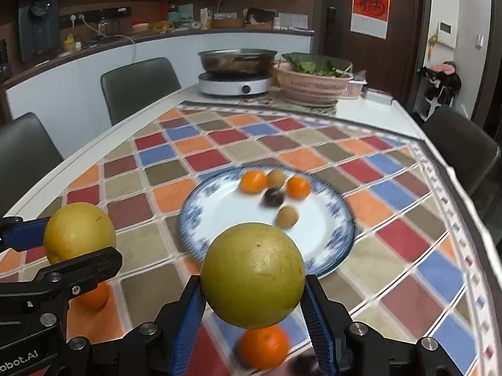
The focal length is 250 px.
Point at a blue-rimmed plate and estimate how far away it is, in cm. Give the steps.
Pixel: (323, 234)
Opposite edges: (182, 208), (355, 227)
Size in the image = √((355 - 182)² + (227 - 208)²) = 174 px
Physical size ≈ 21.6 cm
Depth = focal length × physical size / size in the image = 250 × 21.6 / 174 = 31.0 cm
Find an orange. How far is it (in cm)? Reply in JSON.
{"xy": [262, 347], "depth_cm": 16.8}
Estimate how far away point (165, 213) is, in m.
0.32
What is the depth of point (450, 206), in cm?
35.3
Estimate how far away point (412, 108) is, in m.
1.74
